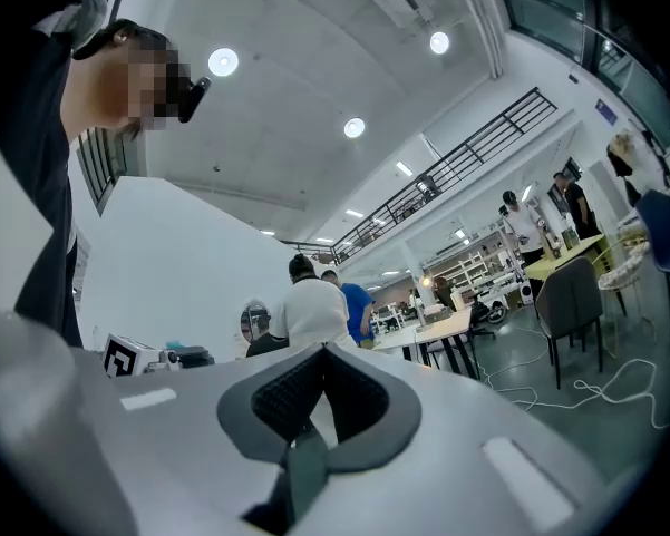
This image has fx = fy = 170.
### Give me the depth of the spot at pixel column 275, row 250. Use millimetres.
2807 millimetres

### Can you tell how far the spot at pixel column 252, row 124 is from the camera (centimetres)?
345.4 centimetres

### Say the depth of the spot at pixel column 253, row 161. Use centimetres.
450.0 centimetres

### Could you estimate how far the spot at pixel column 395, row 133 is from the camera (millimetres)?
3912 millimetres

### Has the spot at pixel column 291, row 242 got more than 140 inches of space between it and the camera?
Yep

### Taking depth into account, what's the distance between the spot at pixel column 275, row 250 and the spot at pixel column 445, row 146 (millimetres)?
4744 millimetres

